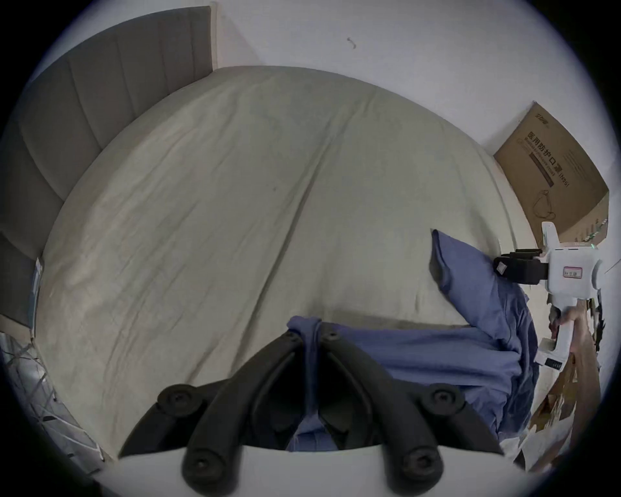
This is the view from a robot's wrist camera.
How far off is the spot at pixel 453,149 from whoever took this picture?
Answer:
0.378 metres
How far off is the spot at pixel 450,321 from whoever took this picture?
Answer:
0.161 metres
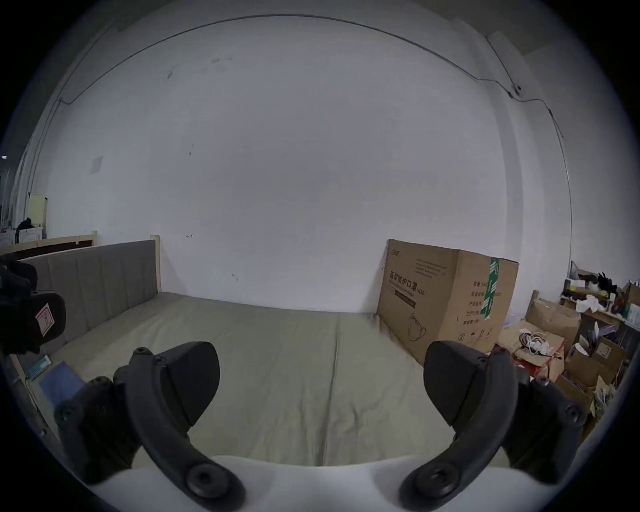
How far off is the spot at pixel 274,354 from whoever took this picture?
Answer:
0.656 metres
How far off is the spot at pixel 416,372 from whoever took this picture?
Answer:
0.587 metres
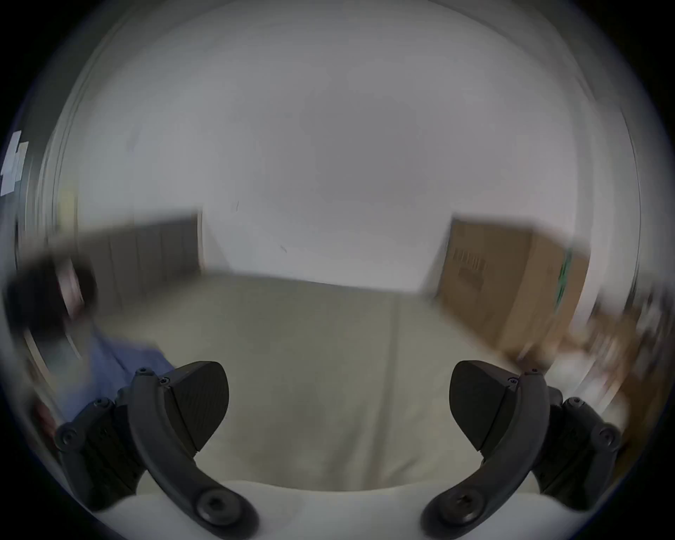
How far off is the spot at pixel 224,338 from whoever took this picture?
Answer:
0.598 metres
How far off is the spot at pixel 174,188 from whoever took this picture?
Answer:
1.031 metres
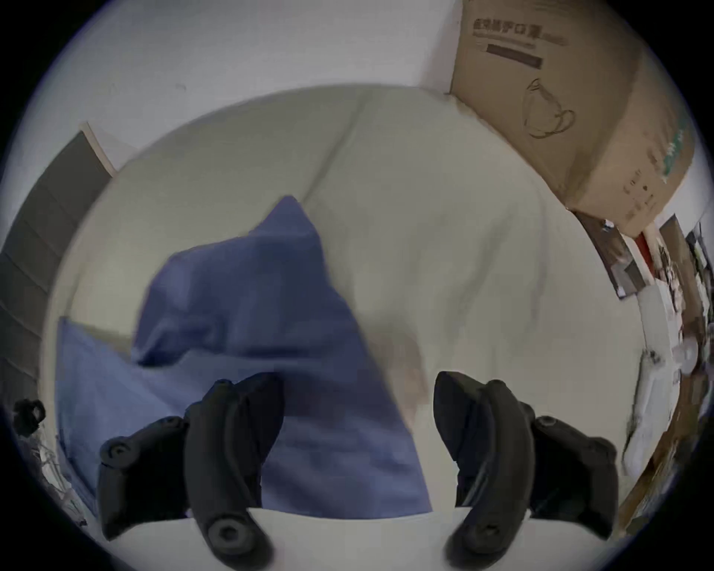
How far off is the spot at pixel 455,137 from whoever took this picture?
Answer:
0.245 metres
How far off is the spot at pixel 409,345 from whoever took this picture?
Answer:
0.121 metres
